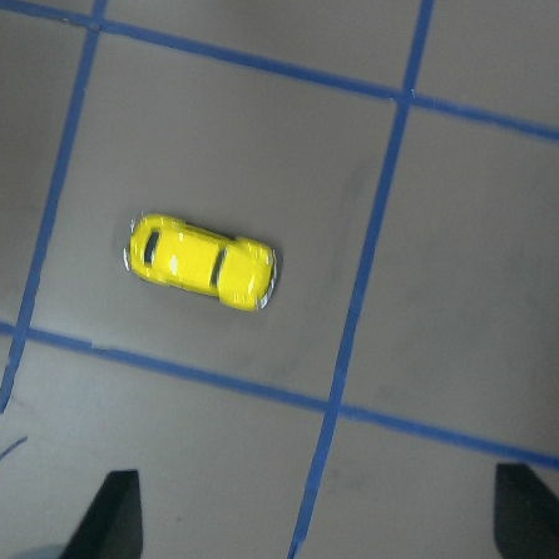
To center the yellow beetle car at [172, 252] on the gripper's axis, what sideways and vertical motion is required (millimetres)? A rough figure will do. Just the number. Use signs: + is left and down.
(84, -46)

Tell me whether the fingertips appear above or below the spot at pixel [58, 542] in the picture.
above

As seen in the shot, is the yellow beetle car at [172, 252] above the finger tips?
yes

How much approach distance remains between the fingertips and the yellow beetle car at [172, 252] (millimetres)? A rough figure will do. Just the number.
262

